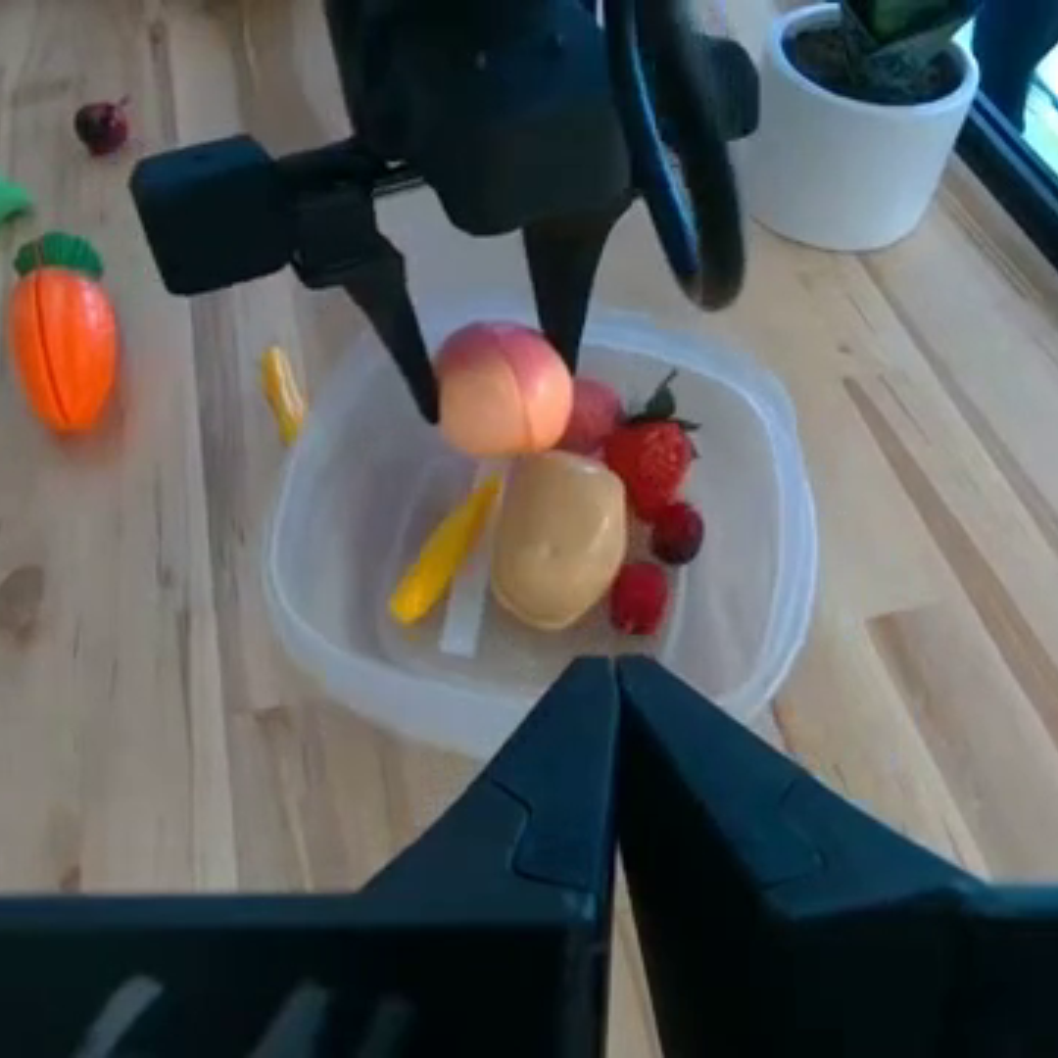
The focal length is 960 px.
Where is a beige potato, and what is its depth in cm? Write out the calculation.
Position in the image: (562, 501)
Edges: (542, 626), (578, 457)
Apparent span = sqrt((578 - 542)^2 + (626 - 457)^2) = 173 px
Actual span: about 5.8 cm
Depth = focal length * actual span / apparent span = 960 * 5.8 / 173 = 32.2 cm
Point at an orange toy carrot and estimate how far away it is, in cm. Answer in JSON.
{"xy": [60, 304], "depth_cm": 36.1}
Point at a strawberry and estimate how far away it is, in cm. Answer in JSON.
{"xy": [642, 586], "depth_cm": 33.6}
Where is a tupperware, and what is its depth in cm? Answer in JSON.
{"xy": [374, 483], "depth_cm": 37.0}
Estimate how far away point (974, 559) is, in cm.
37.6
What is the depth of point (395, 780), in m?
0.304
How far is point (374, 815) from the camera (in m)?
0.297
